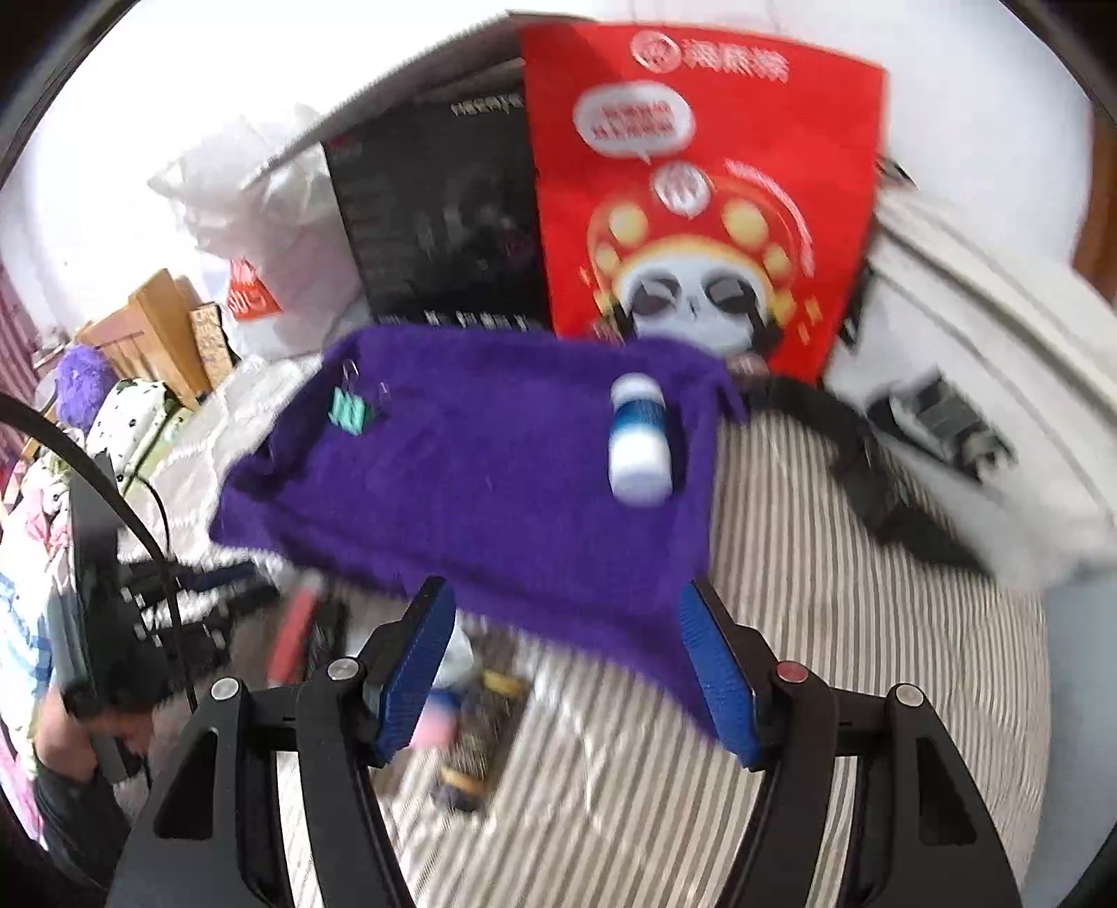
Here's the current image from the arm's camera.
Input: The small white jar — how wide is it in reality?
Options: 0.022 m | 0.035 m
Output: 0.035 m
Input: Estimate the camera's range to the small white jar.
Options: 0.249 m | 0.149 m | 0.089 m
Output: 0.249 m
